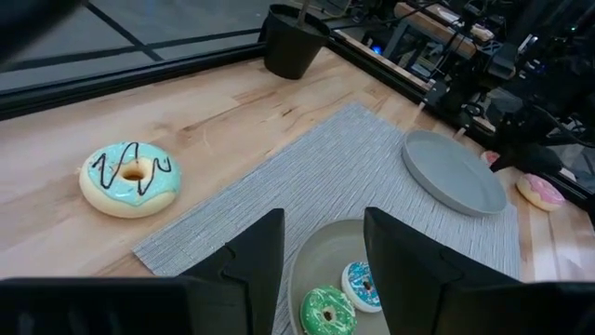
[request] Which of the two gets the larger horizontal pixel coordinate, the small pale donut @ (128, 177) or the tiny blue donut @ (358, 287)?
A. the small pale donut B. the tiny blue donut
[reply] B
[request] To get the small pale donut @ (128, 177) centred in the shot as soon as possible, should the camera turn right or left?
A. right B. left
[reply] B
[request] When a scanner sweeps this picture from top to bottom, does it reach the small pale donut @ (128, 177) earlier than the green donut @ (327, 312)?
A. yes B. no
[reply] A
